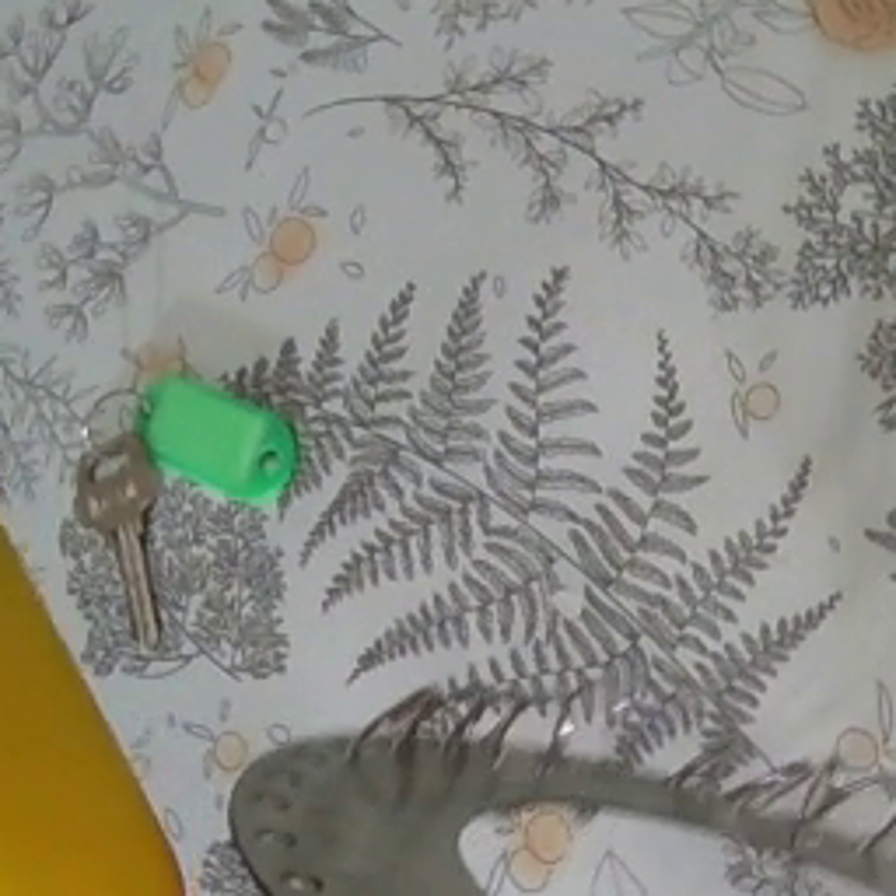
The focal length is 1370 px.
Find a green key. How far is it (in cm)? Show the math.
Position in the image: (236, 449)
Edges: (201, 483), (233, 398)
Span in pixels = sqrt((233 - 201)^2 + (483 - 398)^2) = 91 px
True span ≈ 2.2 cm
Distance = focal length * true span / span in pixels = 1370 * 2.2 / 91 = 33.1 cm
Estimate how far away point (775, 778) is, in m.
0.27
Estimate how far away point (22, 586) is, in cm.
9.7
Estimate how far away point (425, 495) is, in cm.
30.5
